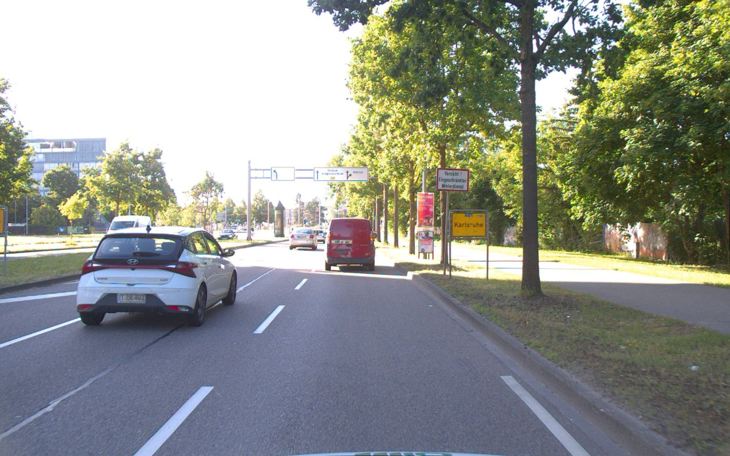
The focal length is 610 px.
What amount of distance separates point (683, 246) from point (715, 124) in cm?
1336

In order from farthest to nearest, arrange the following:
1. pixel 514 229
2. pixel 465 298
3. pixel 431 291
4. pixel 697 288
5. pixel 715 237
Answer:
pixel 514 229
pixel 715 237
pixel 431 291
pixel 697 288
pixel 465 298

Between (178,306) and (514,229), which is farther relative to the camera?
(514,229)

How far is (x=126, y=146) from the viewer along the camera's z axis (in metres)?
60.6

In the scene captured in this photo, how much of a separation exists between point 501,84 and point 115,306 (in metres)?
14.9

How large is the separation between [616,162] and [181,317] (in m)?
20.2

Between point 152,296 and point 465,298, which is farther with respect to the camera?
point 465,298

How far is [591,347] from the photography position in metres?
6.94

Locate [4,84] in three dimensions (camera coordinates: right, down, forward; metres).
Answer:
(-20.40, -7.44, 34.17)

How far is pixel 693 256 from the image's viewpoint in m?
29.5

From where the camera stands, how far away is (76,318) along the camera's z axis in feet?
26.0

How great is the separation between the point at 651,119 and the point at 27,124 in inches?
1494

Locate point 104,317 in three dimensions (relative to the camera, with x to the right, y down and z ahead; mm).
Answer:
(-3446, 1143, 7946)

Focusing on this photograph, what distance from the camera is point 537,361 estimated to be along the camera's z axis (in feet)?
21.4

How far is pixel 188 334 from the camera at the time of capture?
8490 millimetres

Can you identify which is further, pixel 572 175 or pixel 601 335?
pixel 572 175

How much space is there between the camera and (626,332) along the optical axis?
815cm

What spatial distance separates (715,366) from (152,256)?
6.74 m

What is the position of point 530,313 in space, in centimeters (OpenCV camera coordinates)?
(247, 132, 951)

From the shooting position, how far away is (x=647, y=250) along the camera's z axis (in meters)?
34.2

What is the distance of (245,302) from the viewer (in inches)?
479

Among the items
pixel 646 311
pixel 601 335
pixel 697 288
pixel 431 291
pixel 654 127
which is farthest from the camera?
pixel 654 127

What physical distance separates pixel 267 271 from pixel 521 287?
9368 millimetres
